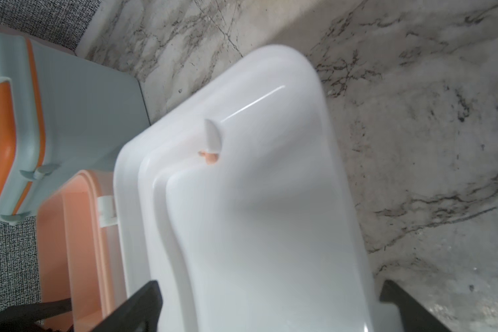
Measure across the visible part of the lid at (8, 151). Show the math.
Physical size ≈ 22.3 cm
Endpoints: (6, 220), (13, 35)
Size in pixels = √((13 - 6)² + (220 - 35)²) = 185 px
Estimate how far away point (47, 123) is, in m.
0.241
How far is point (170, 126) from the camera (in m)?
0.135
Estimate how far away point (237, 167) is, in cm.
14.6
